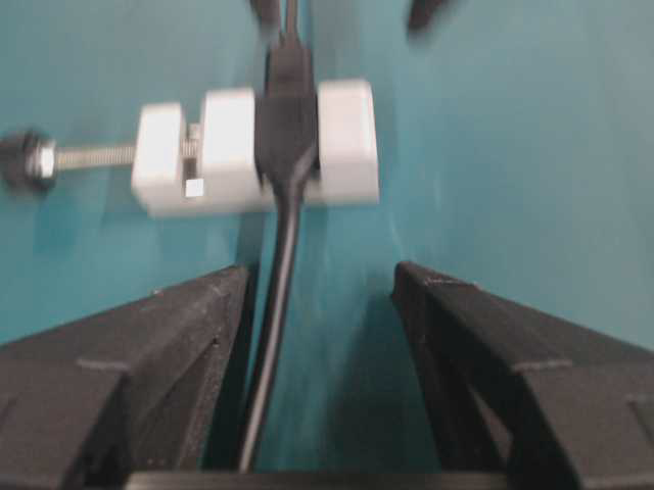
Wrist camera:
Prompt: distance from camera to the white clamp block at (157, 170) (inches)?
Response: 6.7 in

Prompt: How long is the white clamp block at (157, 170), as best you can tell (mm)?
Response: 30 mm

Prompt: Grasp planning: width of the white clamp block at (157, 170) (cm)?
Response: 1.2 cm

